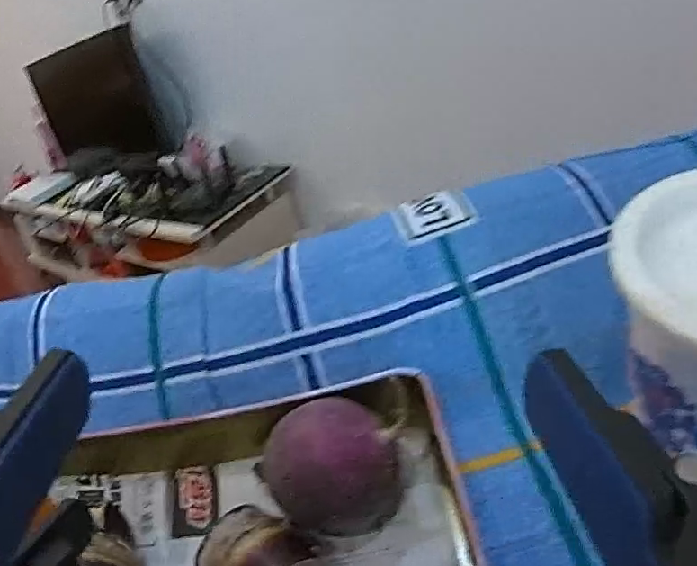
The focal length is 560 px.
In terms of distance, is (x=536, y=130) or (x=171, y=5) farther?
(x=171, y=5)

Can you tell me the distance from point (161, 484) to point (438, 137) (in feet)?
3.754

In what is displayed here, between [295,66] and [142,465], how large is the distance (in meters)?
1.294

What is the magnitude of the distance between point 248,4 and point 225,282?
4.185 feet

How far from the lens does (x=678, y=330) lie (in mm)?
123

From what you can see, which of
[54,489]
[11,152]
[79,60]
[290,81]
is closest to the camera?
[54,489]

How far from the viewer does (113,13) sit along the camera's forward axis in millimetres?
1560

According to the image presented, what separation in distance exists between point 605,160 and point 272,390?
20.7 cm

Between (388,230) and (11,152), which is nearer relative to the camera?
(388,230)

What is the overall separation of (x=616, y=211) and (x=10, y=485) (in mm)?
262

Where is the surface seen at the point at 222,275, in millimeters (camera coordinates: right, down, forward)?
(-66, -3, 286)

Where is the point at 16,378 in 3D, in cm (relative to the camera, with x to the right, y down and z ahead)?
(-18.7, 6.1, 27.3)

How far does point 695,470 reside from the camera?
0.072 metres

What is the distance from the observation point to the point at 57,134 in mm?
1992

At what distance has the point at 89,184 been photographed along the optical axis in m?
1.858

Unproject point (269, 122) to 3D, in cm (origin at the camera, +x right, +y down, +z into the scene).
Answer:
(-22.5, -45.6, 152.1)

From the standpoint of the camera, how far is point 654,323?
0.436 feet

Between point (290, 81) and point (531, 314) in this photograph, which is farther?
point (290, 81)

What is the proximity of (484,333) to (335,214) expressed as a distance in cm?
136.7

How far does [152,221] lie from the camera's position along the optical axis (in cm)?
146.9

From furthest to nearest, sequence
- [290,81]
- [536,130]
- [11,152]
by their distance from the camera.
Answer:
1. [11,152]
2. [290,81]
3. [536,130]

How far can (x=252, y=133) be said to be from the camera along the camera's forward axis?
158.4 cm

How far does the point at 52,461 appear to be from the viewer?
3.53 inches
